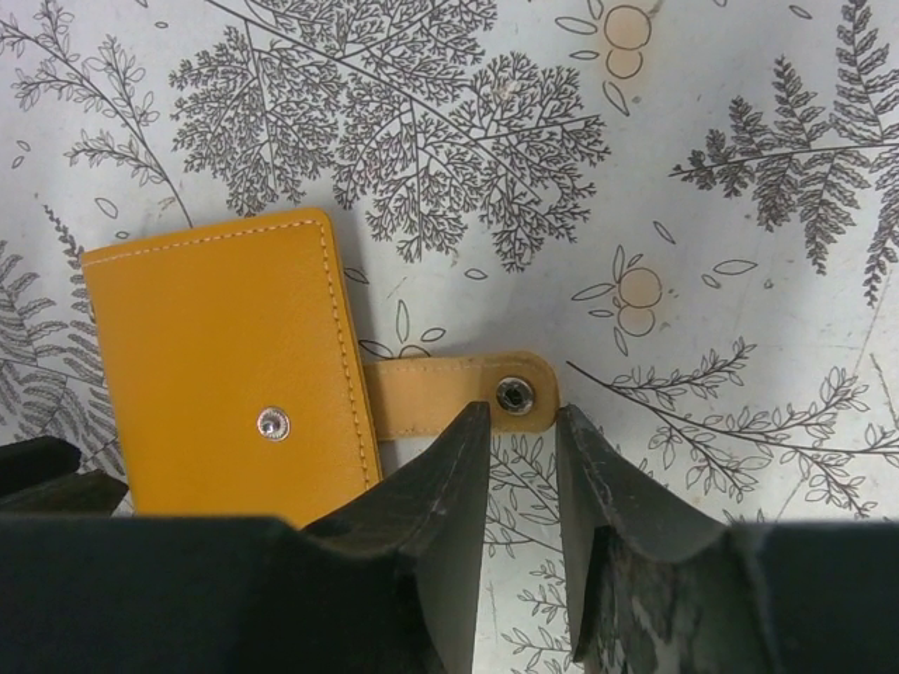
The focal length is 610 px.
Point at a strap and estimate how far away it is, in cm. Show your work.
Pixel: (422, 389)
Edge pixels: (369, 400), (556, 390)
Apparent size = sqrt((556 - 369)^2 + (400 - 390)^2) = 187 px
Physical size ≈ 4.9 cm
Distance from the camera = focal length * physical size / apparent size = 610 * 4.9 / 187 = 16.0 cm
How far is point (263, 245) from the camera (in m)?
0.151
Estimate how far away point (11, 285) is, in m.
0.186
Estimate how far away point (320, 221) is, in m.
0.149
